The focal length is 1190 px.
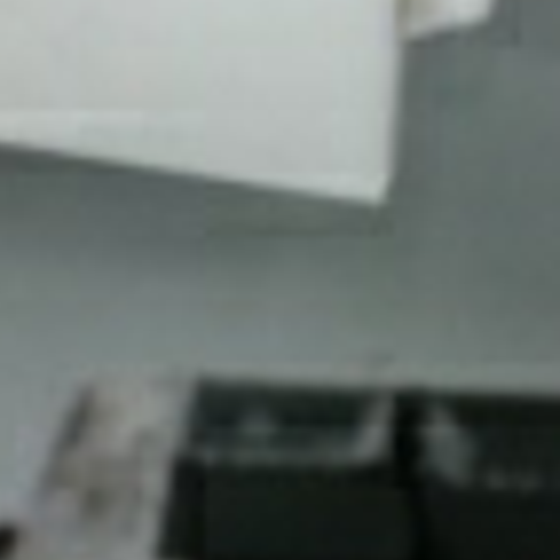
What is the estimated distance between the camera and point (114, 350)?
0.136 meters

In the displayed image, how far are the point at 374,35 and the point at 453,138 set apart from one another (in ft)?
0.117

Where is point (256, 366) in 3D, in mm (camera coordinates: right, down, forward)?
(-3, 10, 136)

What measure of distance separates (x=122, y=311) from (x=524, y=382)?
0.046m

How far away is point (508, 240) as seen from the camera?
125 mm

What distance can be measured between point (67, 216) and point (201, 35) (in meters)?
0.045

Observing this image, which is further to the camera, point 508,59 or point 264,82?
point 508,59

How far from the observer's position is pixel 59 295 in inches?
5.23

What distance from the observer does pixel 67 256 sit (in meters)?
0.130

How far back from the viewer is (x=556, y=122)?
0.386 ft

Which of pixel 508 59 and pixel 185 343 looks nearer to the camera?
pixel 508 59

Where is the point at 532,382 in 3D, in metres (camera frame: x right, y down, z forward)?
(0.029, 0.012, 0.135)

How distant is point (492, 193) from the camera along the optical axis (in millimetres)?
122

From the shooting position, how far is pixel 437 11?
9.8cm

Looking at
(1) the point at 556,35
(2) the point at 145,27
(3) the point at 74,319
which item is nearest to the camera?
(2) the point at 145,27

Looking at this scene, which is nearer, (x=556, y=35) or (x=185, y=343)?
(x=556, y=35)

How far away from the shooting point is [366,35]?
0.281 feet

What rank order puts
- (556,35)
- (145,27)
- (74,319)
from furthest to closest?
(74,319), (556,35), (145,27)

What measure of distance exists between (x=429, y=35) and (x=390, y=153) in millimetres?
29

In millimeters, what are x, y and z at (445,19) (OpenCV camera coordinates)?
(14, -22, 99)

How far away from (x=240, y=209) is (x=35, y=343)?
1.17 inches

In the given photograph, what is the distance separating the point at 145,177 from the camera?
0.124m
